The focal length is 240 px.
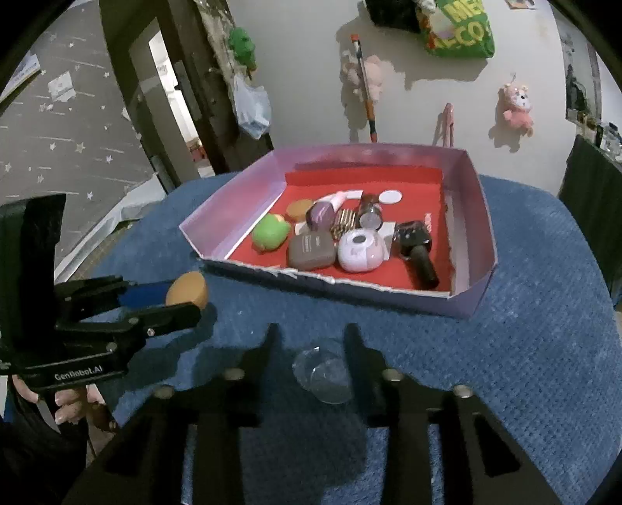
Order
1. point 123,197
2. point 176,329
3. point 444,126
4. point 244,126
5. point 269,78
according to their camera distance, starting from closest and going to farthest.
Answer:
1. point 176,329
2. point 123,197
3. point 244,126
4. point 444,126
5. point 269,78

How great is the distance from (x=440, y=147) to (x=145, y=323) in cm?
36.7

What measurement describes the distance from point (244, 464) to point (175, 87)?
38.00 inches

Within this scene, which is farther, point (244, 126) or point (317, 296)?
point (244, 126)

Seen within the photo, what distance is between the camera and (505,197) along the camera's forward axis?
0.265 metres

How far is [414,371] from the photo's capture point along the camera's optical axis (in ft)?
0.503

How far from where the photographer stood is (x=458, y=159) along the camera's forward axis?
0.255 meters

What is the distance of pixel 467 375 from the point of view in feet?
0.448

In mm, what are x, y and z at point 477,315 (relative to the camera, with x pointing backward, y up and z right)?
(-166, -39, 142)

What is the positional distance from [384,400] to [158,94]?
2665mm

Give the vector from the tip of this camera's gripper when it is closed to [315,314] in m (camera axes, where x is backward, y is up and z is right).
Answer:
(-0.082, -0.004, 0.002)

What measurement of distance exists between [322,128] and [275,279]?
126.4cm

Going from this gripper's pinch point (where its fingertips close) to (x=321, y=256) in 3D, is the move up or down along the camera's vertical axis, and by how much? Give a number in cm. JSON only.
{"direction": "up", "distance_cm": 4.9}

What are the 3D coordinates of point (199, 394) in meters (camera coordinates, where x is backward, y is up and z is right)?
(-0.065, -0.042, -0.037)

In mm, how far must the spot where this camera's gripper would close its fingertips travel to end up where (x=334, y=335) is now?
66

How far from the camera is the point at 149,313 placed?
12.4 cm

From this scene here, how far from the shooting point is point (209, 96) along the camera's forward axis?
1.895ft

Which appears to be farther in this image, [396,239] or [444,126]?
[444,126]

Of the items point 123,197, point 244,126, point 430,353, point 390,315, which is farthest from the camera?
point 244,126

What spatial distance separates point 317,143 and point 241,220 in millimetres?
1160

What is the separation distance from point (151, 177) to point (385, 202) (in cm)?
84.9

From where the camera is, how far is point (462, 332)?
6.35 inches

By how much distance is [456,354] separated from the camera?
0.150 metres

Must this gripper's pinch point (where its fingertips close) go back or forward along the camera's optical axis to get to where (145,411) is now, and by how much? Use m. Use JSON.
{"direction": "back", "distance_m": 0.078}

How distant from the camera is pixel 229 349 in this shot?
8.05 inches

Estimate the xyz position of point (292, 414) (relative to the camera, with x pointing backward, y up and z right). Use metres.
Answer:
(-0.152, -0.107, -0.014)

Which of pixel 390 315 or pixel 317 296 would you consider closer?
pixel 390 315
